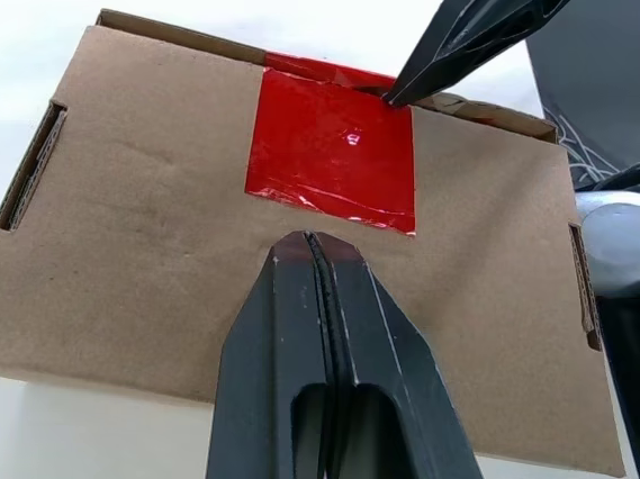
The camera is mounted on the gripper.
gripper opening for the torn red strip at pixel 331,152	4.3 centimeters
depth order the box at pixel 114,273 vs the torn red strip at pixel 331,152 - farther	The torn red strip
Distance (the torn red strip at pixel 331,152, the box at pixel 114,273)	6.0 centimeters
